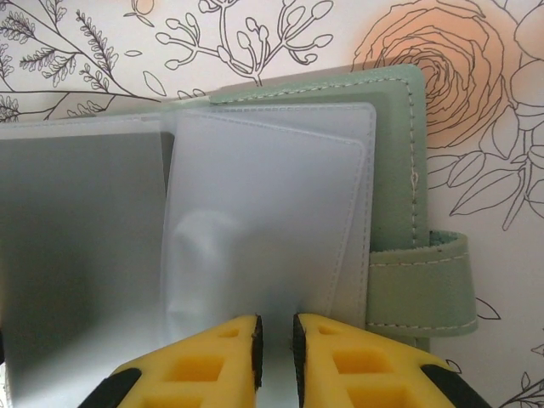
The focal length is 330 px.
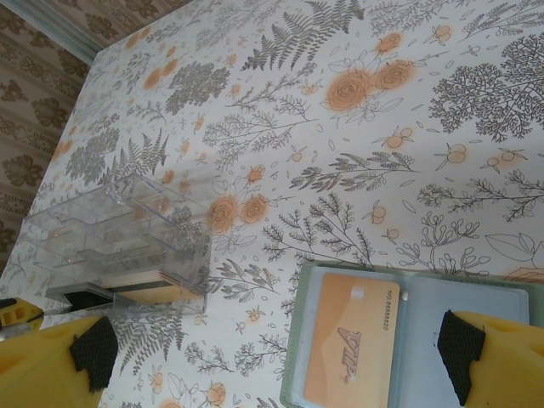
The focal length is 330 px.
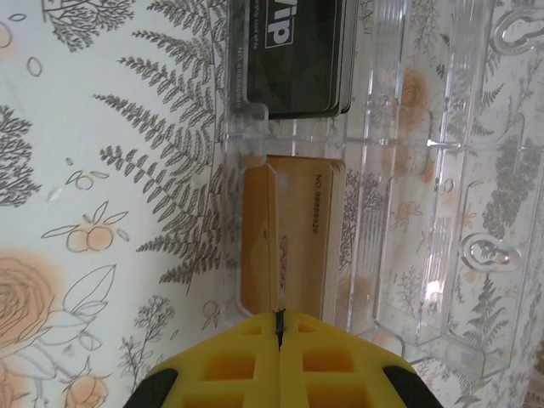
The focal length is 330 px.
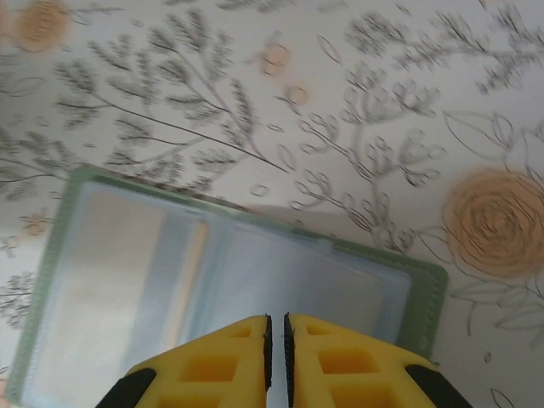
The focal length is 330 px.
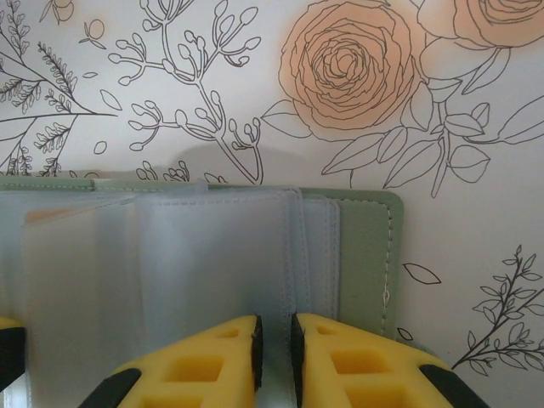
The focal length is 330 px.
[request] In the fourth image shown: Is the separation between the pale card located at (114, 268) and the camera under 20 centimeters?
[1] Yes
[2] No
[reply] [1] Yes
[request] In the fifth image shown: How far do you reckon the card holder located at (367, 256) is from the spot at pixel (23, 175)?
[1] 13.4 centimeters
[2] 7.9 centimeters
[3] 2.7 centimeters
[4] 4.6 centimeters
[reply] [1] 13.4 centimeters
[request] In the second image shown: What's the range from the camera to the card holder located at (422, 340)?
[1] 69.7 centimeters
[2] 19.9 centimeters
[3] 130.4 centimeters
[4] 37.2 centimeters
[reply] [2] 19.9 centimeters
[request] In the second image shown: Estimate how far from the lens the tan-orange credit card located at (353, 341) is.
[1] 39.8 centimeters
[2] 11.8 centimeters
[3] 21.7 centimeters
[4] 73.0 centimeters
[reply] [3] 21.7 centimeters
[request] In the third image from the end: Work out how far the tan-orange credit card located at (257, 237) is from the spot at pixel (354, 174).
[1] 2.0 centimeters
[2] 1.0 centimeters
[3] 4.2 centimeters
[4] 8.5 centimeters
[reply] [4] 8.5 centimeters
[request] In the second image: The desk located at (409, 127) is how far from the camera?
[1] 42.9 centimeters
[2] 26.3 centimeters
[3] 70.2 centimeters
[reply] [2] 26.3 centimeters
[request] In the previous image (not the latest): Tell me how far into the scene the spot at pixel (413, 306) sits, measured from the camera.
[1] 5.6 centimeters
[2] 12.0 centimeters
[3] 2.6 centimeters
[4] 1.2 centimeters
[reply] [2] 12.0 centimeters
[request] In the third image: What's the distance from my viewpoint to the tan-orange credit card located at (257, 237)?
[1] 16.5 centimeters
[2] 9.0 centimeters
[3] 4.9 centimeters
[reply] [1] 16.5 centimeters
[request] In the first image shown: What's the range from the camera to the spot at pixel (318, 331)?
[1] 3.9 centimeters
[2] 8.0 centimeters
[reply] [2] 8.0 centimeters
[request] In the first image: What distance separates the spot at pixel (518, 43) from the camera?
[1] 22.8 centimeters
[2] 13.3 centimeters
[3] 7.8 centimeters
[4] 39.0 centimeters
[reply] [3] 7.8 centimeters
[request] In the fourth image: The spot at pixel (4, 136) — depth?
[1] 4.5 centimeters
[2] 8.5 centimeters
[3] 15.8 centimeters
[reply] [3] 15.8 centimeters
